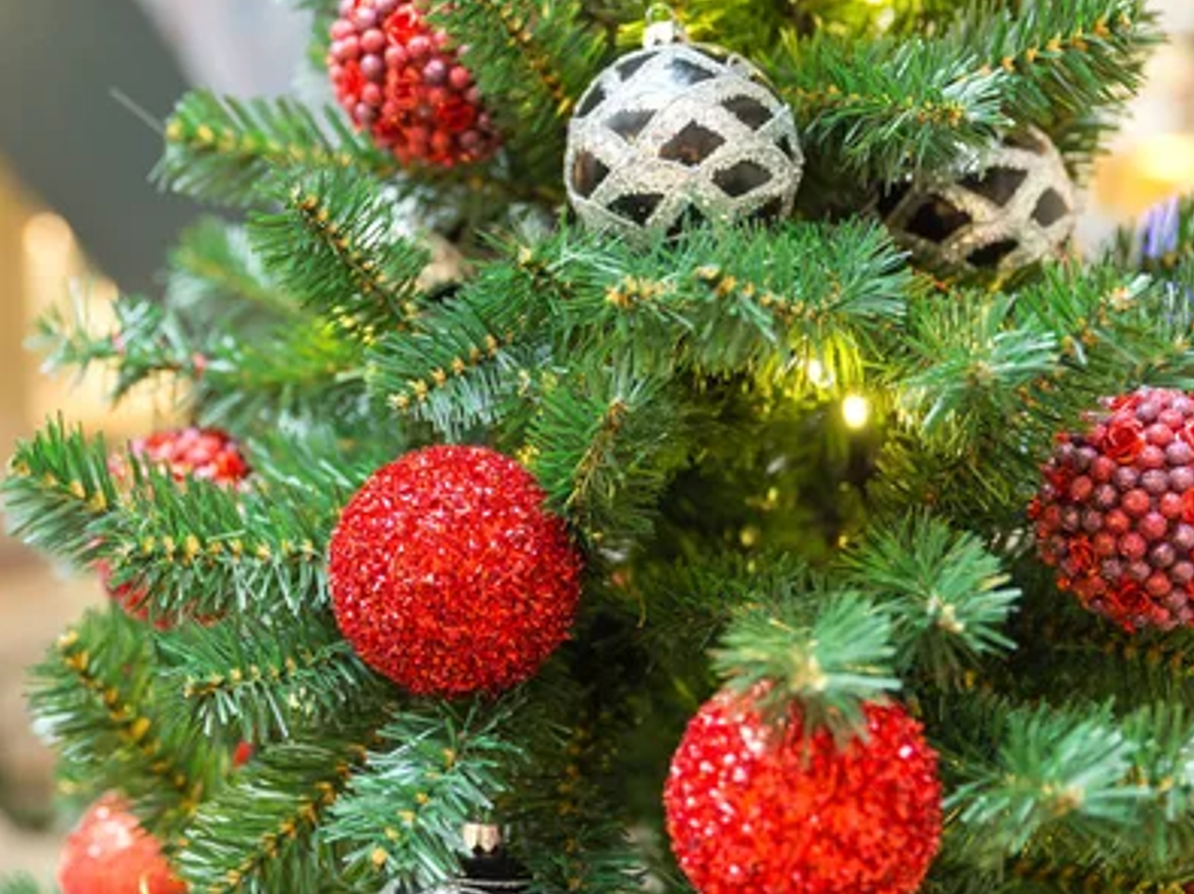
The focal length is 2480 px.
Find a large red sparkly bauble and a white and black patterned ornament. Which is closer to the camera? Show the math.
Large red sparkly bauble: at (804, 819), depth ≈ 73.3 cm
White and black patterned ornament: at (680, 140), depth ≈ 83.1 cm
Depths: 73.3 < 83.1
Answer: large red sparkly bauble
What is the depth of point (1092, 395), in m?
0.800
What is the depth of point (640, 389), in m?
0.810
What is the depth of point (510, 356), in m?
0.872
